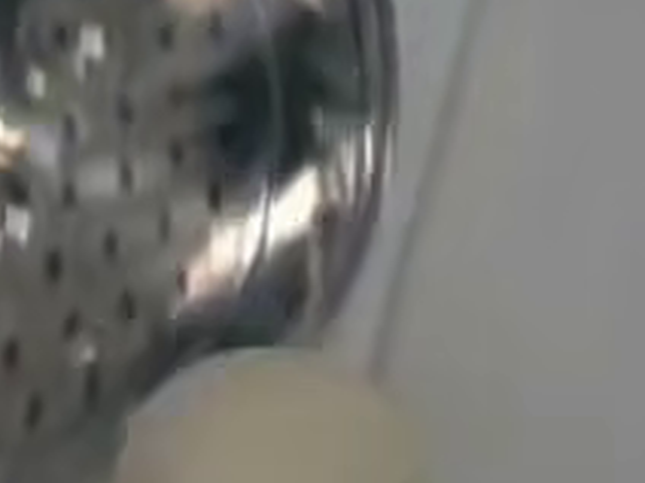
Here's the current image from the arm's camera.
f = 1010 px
Input: Need depth of point x=247, y=320 from the camera. Tell me briefly.
Output: Roughly 14.3 in from the viewpoint.
Input: Which object, point x=643, y=335 or point x=293, y=144, has more distance to the camera? Answer in a sentence.
Output: Point x=643, y=335 is further.
Input: Find which of point x=193, y=329 and point x=418, y=80 lies farther from the camera. Answer in a sentence.
Output: Point x=418, y=80 is more distant.
Input: depth of point x=372, y=147
Answer in a sentence.
Output: It's 14.2 in away.
Input: In this picture, how far from the camera is point x=506, y=205? Answer in a sentence.
Output: It's 24.4 in away.
Input: Calculate the distance from point x=372, y=147 to point x=506, y=205. Answer in a sentence.
Output: It comes to 10.8 in.
Input: How far do you reckon point x=193, y=329 is from point x=247, y=320? Tell me briefly.
Output: Approximately 1.1 in.
Input: What's the 3D distance point x=643, y=335 to point x=293, y=144? Tell me briefly.
Output: Looks like 13.9 in.
